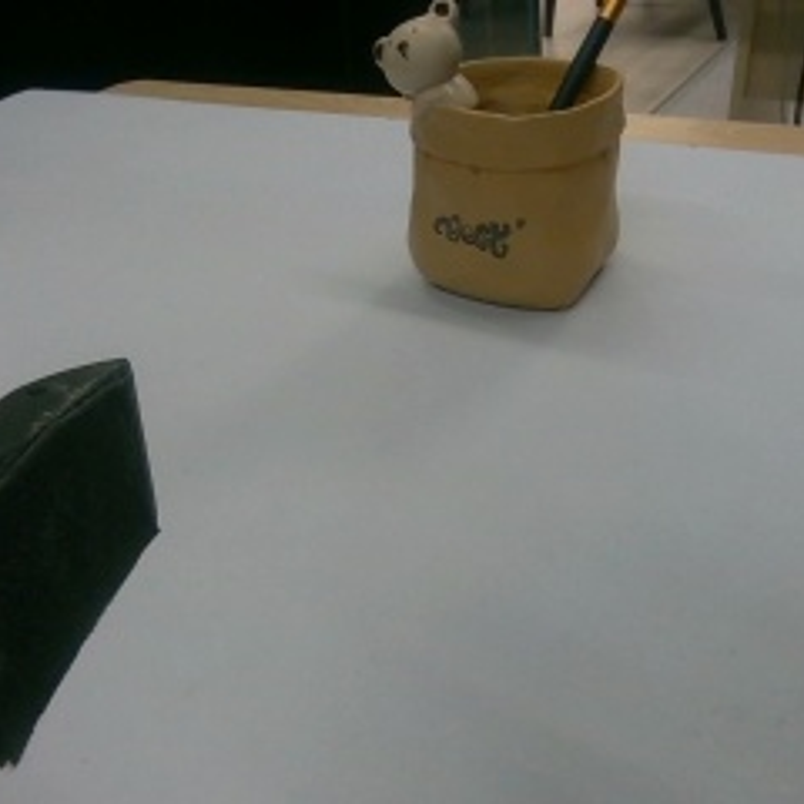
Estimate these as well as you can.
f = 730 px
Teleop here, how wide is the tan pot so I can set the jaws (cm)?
7.5
